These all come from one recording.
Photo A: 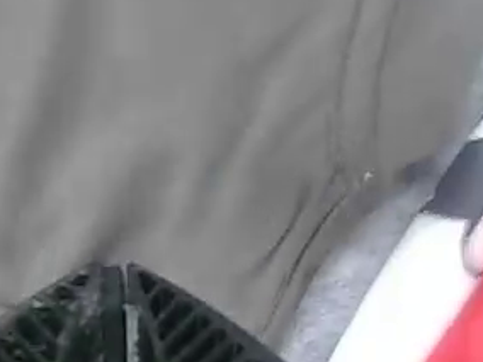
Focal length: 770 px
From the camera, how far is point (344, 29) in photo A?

Approx. 7.6 inches.

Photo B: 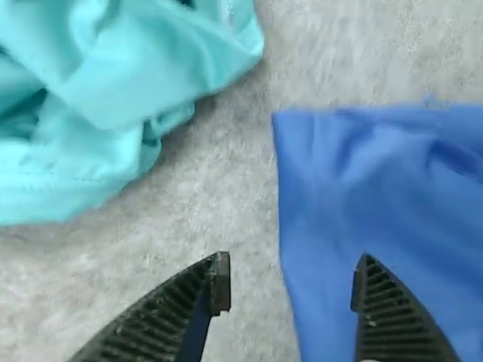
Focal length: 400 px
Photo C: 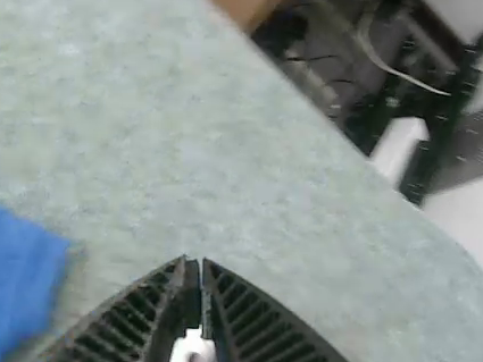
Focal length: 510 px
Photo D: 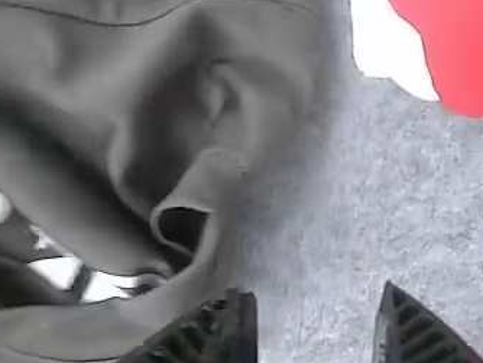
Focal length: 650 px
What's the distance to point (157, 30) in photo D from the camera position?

Approx. 8.2 inches.

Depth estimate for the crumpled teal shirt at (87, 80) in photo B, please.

Approx. 5.9 inches.

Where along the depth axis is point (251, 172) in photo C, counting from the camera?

Approx. 15.0 inches.

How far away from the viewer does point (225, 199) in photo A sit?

Approx. 7.9 inches.

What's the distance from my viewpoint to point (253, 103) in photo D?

Approx. 8.2 inches.

